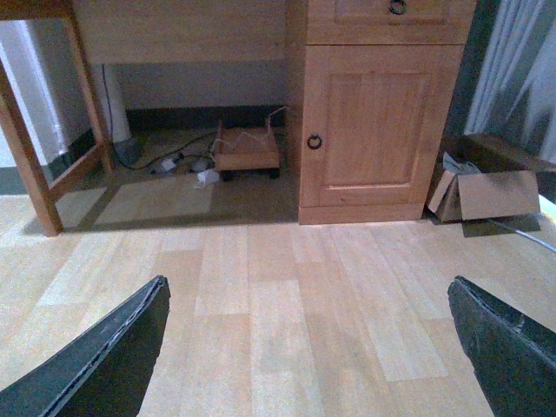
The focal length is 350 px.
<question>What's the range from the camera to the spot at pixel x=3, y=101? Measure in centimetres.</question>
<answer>Approx. 89.3 centimetres.</answer>
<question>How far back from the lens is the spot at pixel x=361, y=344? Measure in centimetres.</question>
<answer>Approx. 72.4 centimetres.</answer>
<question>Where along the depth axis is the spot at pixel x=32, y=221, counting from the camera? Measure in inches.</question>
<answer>Approx. 45.3 inches.</answer>
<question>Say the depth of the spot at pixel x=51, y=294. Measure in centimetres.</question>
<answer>Approx. 85.9 centimetres.</answer>
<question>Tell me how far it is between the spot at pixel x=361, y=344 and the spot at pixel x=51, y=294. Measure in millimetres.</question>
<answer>Approx. 759 millimetres.</answer>
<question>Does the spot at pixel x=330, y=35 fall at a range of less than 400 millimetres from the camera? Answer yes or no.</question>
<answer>No.</answer>
